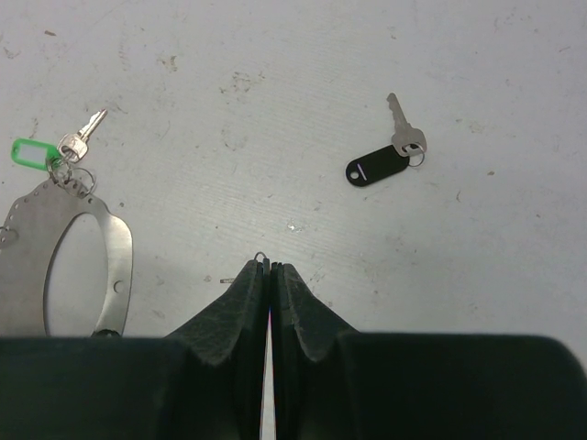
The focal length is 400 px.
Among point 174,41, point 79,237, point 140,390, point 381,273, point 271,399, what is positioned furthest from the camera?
point 174,41

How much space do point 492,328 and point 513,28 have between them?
0.228 m

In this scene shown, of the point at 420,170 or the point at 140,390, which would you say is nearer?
the point at 140,390

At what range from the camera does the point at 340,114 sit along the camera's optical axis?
311 mm

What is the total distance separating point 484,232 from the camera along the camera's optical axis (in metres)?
0.283

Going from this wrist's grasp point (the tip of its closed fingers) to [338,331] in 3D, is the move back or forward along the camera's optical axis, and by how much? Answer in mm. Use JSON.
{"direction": "back", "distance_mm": 66}

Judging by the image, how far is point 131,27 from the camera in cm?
34.5

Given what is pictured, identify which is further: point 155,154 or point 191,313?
point 155,154

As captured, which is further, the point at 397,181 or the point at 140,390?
the point at 397,181

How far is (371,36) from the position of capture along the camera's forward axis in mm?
322

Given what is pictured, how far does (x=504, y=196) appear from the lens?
0.287 m

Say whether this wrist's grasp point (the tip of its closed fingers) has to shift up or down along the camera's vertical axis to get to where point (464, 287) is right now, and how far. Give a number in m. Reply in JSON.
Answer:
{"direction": "down", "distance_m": 0.028}

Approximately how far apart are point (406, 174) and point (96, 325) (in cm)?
25.9

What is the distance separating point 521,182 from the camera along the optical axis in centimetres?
28.8

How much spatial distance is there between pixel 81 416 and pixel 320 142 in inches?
11.45

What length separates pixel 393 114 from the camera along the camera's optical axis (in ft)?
1.006

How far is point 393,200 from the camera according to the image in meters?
0.294

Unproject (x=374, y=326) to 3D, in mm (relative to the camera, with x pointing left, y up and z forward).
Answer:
(-56, -74, 277)

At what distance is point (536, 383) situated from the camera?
0.106 feet

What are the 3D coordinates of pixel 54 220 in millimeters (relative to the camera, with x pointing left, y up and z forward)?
(195, 0, 314)

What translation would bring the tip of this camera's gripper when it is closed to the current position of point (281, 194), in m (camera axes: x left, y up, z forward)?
(0.000, 0.037, 0.153)

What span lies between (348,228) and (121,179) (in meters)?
0.185

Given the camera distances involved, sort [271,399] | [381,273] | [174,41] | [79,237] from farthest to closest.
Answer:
[174,41], [79,237], [381,273], [271,399]

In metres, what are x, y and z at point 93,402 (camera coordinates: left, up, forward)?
(0.015, -0.014, 0.030)

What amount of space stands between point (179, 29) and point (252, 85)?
8.8 cm

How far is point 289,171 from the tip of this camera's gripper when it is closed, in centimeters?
16.6

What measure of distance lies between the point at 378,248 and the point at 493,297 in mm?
83
